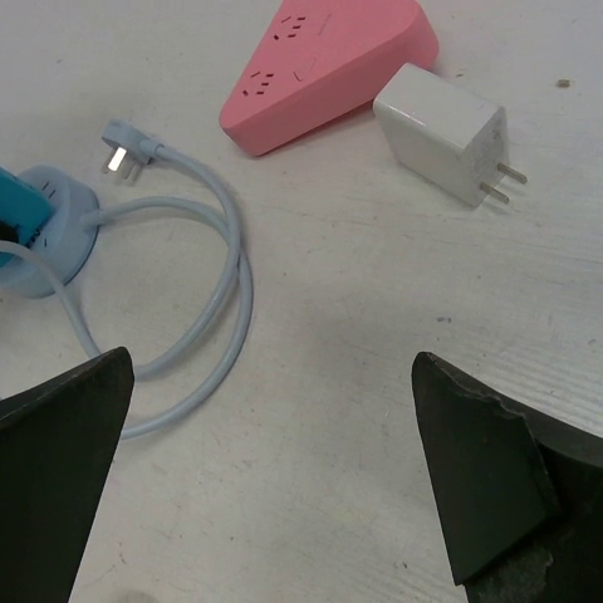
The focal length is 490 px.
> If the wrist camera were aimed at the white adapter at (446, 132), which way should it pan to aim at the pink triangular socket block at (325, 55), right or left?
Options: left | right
left
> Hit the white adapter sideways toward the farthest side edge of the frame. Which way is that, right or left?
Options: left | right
left
